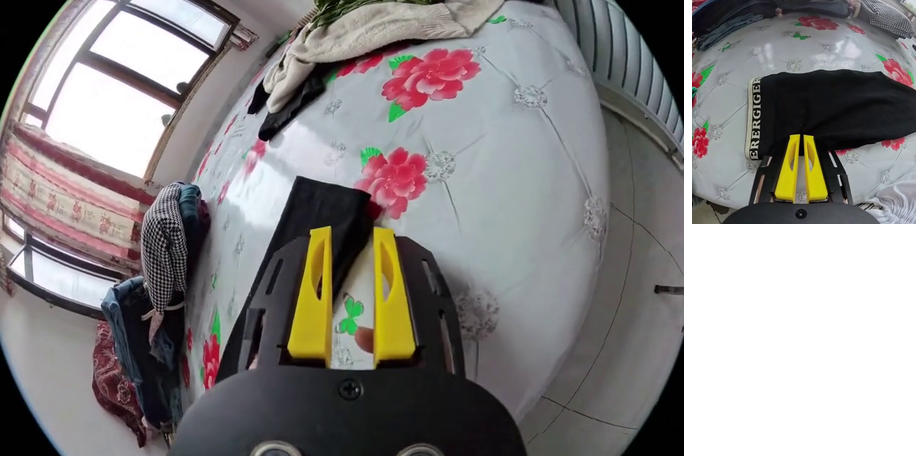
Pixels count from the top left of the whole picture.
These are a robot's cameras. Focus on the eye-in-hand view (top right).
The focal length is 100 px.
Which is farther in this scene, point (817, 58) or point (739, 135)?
point (817, 58)

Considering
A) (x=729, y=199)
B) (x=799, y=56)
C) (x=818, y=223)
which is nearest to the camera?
(x=818, y=223)

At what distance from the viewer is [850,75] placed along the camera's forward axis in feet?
0.649

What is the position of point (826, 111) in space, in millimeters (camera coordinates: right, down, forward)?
(41, -2, 179)

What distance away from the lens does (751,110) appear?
6.35 inches

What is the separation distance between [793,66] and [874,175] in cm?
29.2

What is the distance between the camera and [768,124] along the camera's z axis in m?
0.163

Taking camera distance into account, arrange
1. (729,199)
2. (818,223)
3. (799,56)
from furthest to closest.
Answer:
(799,56)
(729,199)
(818,223)

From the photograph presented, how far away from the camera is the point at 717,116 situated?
0.566ft

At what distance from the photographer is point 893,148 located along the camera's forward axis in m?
0.171

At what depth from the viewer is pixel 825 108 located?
18.1 centimetres

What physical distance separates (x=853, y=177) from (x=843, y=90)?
0.557 feet

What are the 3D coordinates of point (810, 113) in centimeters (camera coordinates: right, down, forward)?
(1.2, 0.3, 17.8)

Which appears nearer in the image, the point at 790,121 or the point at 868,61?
the point at 790,121

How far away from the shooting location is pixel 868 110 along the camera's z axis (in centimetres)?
19.2

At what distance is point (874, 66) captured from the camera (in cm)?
23.9

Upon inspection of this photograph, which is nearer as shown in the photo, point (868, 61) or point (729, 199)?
point (729, 199)

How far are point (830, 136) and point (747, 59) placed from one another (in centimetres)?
26.2

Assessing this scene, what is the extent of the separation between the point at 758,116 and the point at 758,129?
0.022m

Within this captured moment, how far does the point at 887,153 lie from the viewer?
0.166m

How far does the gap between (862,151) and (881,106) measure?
12.0 cm

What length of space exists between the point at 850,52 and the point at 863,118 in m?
0.193

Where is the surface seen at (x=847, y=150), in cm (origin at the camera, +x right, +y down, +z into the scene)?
(8.3, 6.8, 16.6)
